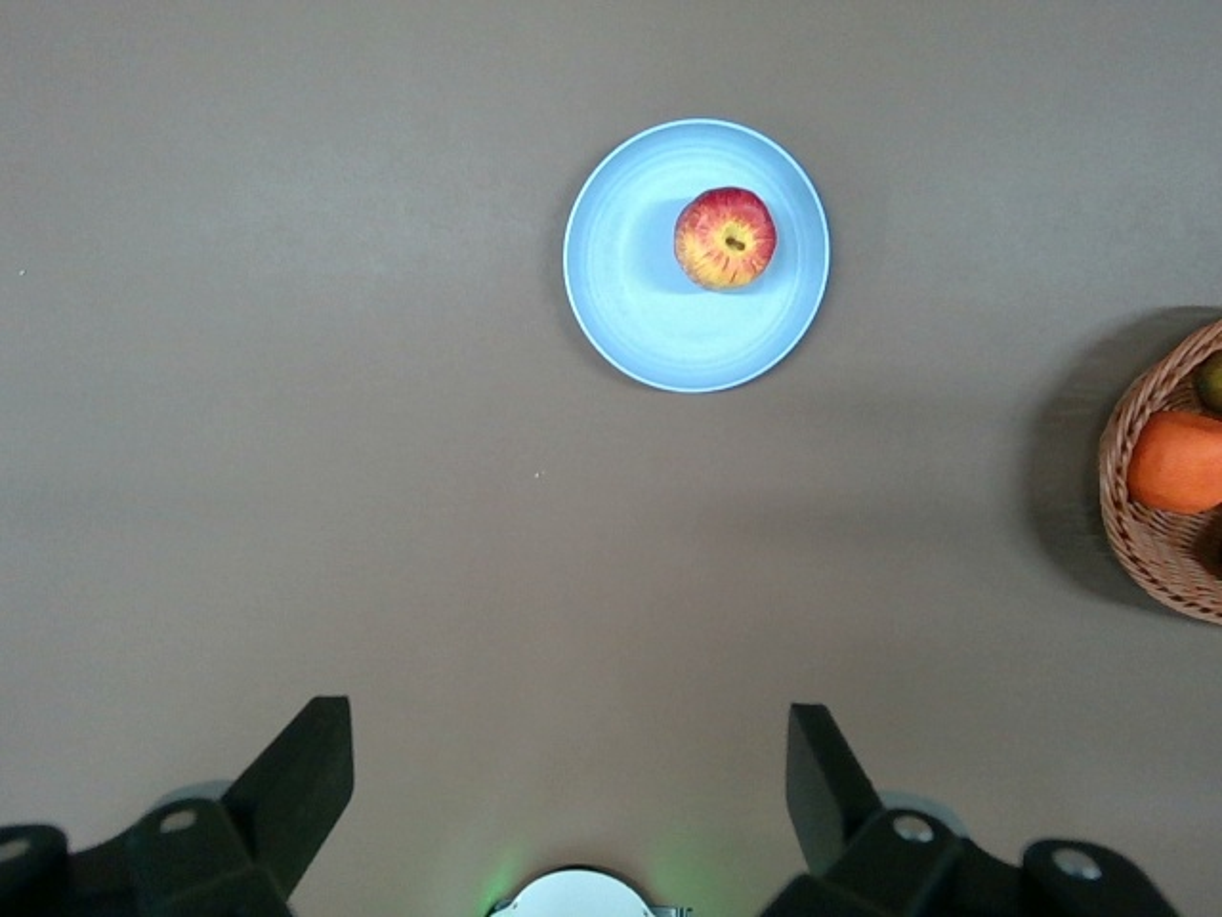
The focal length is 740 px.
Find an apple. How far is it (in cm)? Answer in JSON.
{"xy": [722, 230], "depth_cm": 51.3}
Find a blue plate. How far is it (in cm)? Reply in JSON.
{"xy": [676, 335], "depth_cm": 58.5}
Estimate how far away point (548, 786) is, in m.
0.693
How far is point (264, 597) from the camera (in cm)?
66.2
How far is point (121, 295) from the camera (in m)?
0.606
